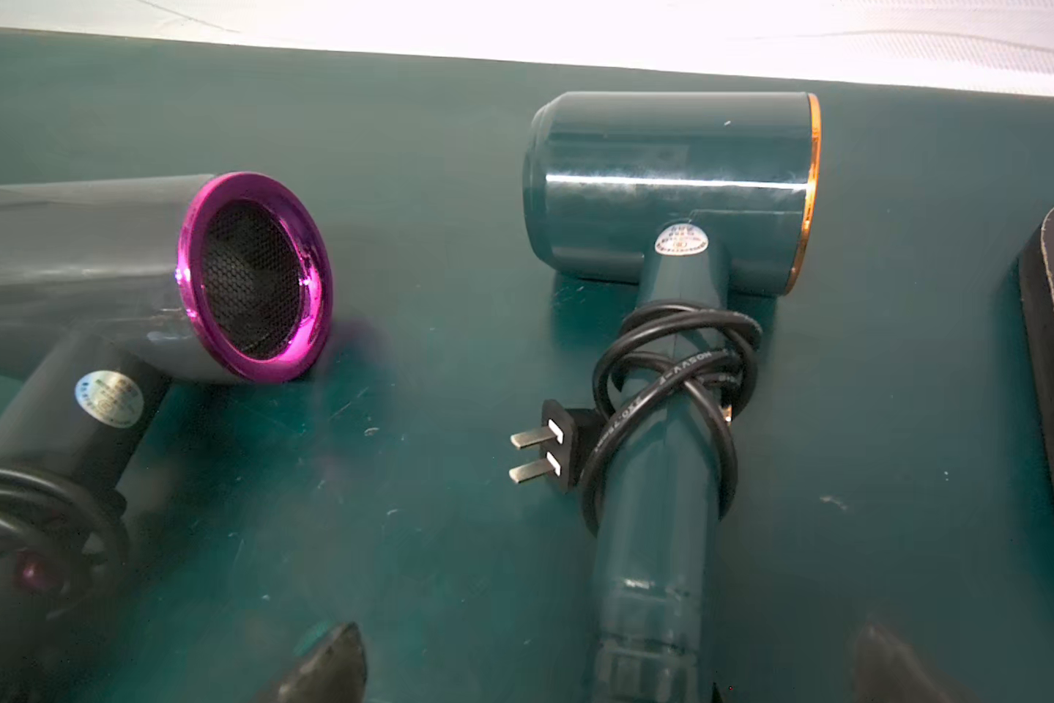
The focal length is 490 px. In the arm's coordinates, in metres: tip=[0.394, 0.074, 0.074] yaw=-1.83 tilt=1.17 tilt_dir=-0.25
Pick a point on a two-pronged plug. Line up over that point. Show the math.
Two-pronged plug: at (568, 433)
Spot straight below the gripper: (608, 685)
Offset right in the image ≈ -0.014 m
Offset up in the image ≈ 0.073 m
Image right, in the arm's axes = (cos(yaw), sin(yaw)) = (cos(-1.83), sin(-1.83)) = (-0.256, -0.967)
Image up, in the arm's axes = (-sin(yaw), cos(yaw)) = (0.967, -0.256)
Move = offset right * image right + offset up * image up = -0.014 * (-0.256, -0.967) + 0.073 * (0.967, -0.256) = (0.074, -0.005) m
New position = tip + move = (0.394, 0.074) + (0.074, -0.005) = (0.468, 0.069) m
Length of the move = sqrt(0.074^2 + (-0.005)^2) = 0.074 m
Lined up already (within 0.02 m)? 0.074 >= 0.02, so no
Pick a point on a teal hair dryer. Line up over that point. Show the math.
Teal hair dryer: at (666, 183)
Spot straight below the gripper: (608, 685)
Offset right in the image ≈ 0.024 m
Offset up in the image ≈ 0.160 m
Image right, in the arm's axes = (cos(yaw), sin(yaw)) = (cos(-1.83), sin(-1.83)) = (-0.256, -0.967)
Image up, in the arm's axes = (-sin(yaw), cos(yaw)) = (0.967, -0.256)
Move = offset right * image right + offset up * image up = 0.024 * (-0.256, -0.967) + 0.160 * (0.967, -0.256) = (0.149, -0.064) m
New position = tip + move = (0.394, 0.074) + (0.149, -0.064) = (0.543, 0.010) m
Length of the move = sqrt(0.149^2 + (-0.064)^2) = 0.162 m
Lined up already (within 0.02 m)? 0.162 >= 0.02, so no
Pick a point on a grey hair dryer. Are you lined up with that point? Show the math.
Grey hair dryer: at (104, 290)
Spot straight below the gripper: (608, 685)
Offset right in the image ≈ -0.179 m
Offset up in the image ≈ 0.108 m
Image right, in the arm's axes = (cos(yaw), sin(yaw)) = (cos(-1.83), sin(-1.83)) = (-0.256, -0.967)
Image up, in the arm's axes = (-sin(yaw), cos(yaw)) = (0.967, -0.256)
Move = offset right * image right + offset up * image up = -0.179 * (-0.256, -0.967) + 0.108 * (0.967, -0.256) = (0.150, 0.145) m
New position = tip + move = (0.394, 0.074) + (0.150, 0.145) = (0.544, 0.219) m
Length of the move = sqrt(0.150^2 + 0.145^2) = 0.209 m
Lined up (within 0.02 m)? 0.209 >= 0.02, so no
